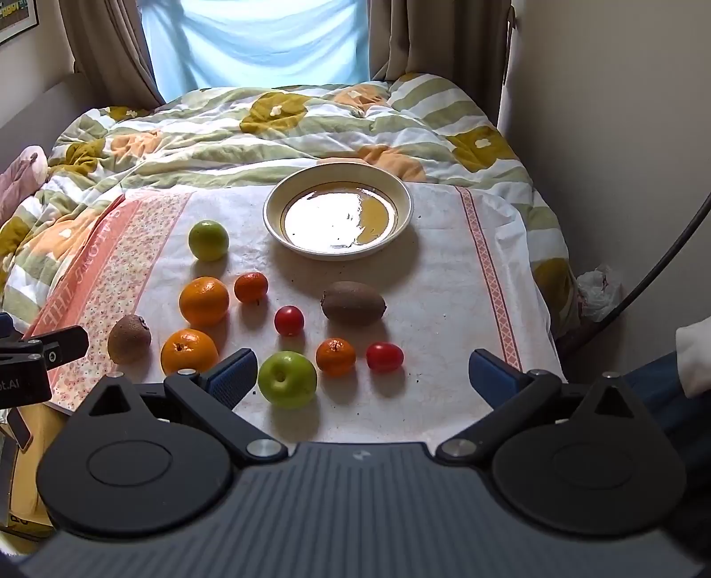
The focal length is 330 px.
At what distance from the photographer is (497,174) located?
2.549ft

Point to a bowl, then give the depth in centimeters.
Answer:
(276,196), 45.1 centimeters

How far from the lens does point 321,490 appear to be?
0.05 metres

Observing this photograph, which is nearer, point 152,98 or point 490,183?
point 490,183

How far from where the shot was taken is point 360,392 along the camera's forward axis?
0.30m

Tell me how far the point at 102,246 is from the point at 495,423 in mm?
603

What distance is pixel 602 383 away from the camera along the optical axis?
69mm

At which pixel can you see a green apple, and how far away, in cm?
(288, 379), 26.7 cm

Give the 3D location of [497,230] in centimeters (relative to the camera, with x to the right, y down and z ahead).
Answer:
(19.4, -6.3, 43.5)

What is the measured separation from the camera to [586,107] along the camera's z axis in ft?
2.36

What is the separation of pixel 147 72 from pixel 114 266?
1.47 meters

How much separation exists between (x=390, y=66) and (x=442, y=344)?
1.25 meters

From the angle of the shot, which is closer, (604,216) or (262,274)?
(262,274)

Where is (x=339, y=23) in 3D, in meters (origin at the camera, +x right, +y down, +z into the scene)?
(-0.092, -1.178, 1.223)

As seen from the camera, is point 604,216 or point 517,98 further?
point 517,98

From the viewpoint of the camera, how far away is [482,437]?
0.06 metres

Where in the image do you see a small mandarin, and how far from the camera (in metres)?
(336,356), 0.298 metres

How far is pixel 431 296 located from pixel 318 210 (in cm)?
20.3

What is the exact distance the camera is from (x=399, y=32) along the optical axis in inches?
40.06

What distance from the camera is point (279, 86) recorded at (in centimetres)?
143.3

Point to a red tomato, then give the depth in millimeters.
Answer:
(385, 357), 305 millimeters

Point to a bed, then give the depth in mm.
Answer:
[267, 125], 1007 mm
